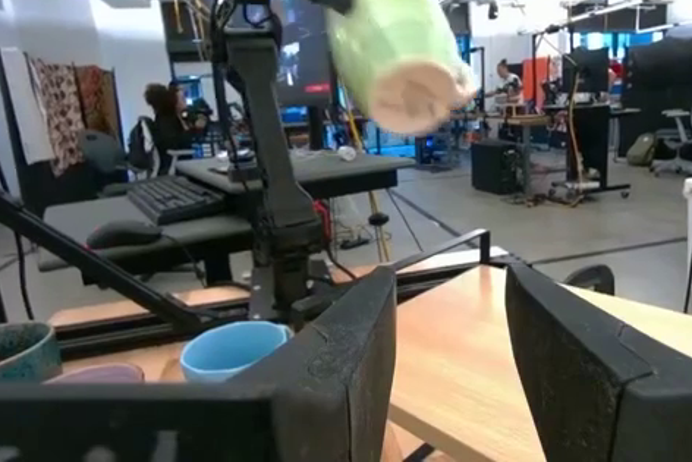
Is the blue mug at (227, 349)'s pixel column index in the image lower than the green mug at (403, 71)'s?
Yes.
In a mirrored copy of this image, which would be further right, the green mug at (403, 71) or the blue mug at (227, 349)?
The blue mug.
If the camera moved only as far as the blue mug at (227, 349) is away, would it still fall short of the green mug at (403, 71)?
No.
